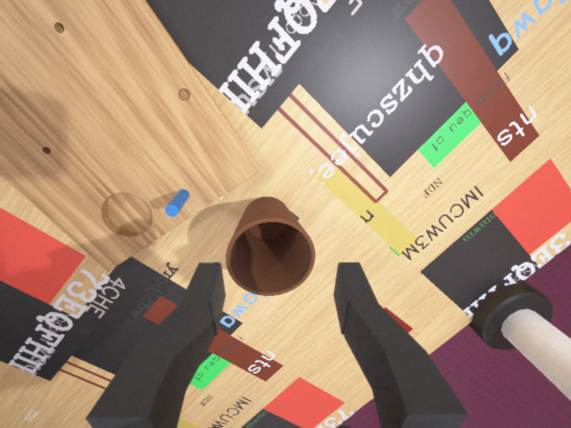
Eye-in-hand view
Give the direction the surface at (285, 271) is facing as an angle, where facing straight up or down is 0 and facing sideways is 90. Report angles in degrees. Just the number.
82
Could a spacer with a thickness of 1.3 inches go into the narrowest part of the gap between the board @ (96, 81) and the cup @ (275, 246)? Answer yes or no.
no
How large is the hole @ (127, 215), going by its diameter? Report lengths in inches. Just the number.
1.7
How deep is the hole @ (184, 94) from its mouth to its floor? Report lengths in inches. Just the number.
0.2
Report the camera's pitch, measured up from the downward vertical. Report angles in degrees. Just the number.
23
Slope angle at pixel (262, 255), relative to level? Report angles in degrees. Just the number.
82
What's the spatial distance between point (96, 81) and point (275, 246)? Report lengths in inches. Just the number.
7.6
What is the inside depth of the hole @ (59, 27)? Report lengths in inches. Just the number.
0.3
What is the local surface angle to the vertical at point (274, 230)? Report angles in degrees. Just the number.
89
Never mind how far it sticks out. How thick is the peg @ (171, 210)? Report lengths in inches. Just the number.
0.4
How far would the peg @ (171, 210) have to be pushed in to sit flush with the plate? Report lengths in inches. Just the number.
1.6
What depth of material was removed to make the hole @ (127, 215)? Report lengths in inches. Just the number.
0.4
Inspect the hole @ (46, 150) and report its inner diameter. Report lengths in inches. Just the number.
0.2
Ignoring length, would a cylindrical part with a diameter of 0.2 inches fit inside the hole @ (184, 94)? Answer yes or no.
yes
